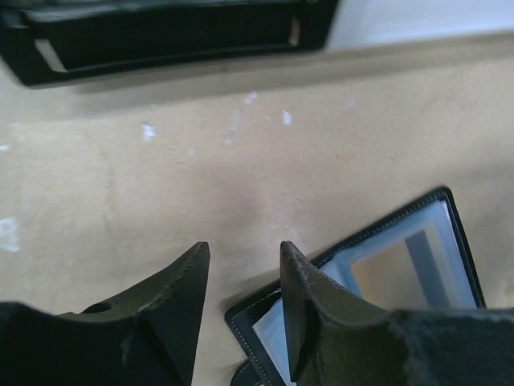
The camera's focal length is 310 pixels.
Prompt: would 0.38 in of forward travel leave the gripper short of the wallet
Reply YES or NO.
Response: YES.

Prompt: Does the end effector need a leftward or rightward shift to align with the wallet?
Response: Right.

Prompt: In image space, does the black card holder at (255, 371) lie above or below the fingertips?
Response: Below.

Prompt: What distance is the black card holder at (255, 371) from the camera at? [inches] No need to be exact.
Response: 8 in.

